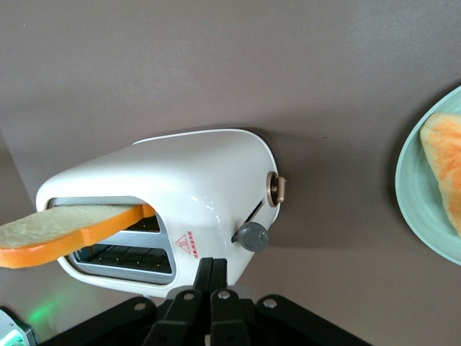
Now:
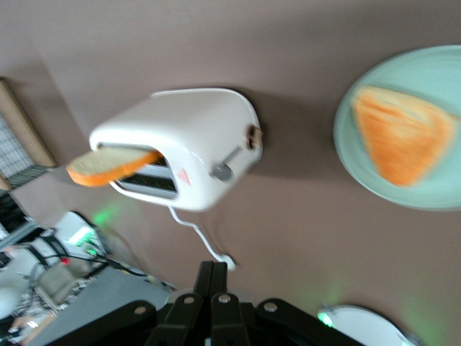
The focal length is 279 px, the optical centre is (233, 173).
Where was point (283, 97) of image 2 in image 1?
[313, 137]
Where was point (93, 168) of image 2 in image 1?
[27, 235]
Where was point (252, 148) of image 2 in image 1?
[275, 203]
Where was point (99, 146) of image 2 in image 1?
[50, 206]
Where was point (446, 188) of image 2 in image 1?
out of view
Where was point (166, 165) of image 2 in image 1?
[157, 228]
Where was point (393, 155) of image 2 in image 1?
out of view
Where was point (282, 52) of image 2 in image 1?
[314, 80]
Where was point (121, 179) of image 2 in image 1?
[78, 257]
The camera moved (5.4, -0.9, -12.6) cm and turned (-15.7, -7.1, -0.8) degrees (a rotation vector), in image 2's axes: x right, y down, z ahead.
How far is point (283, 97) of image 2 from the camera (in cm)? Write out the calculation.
In image 1: (313, 137)
Lens distortion: small
Without the rotation = (313, 137) rotated by (15.7, 7.1, 0.8) degrees = (362, 52)
Shift in x = 362 − 283 = 79 px
Pixels from centre = 362 − 233 = 129 px
Depth = (focal length × move right − pixels from centre × move ahead) / shift = (279 × 5.4 − 129 × (-12.6)) / 79 = (1506.6 − (-1625.4)) / 79 = 3132 / 79 = 39.6 cm
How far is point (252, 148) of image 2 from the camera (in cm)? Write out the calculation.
In image 1: (275, 203)
Lens distortion: small
Without the rotation = (275, 203) rotated by (15.7, 7.1, 0.8) degrees = (312, 127)
Shift in x = 312 − 252 = 60 px
Pixels from centre = 312 − 233 = 79 px
Depth = (focal length × move right − pixels from centre × move ahead) / shift = (279 × 5.4 − 79 × (-12.6)) / 60 = (1506.6 − (-995.4)) / 60 = 2502 / 60 = 41.7 cm
